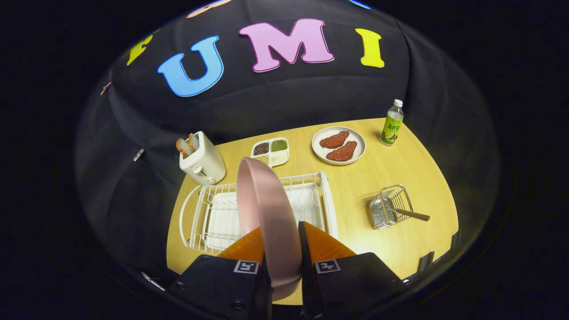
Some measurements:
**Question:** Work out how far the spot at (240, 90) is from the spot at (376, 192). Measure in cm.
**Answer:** 69 centimeters.

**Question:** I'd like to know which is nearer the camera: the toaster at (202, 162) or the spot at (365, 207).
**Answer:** The spot at (365, 207).

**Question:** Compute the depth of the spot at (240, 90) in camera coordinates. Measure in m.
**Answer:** 0.53 meters.

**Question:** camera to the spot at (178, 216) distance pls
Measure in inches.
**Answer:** 18 inches.

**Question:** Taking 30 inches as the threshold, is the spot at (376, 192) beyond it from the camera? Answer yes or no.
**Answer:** No.

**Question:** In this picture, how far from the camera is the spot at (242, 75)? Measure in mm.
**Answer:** 475 millimeters.

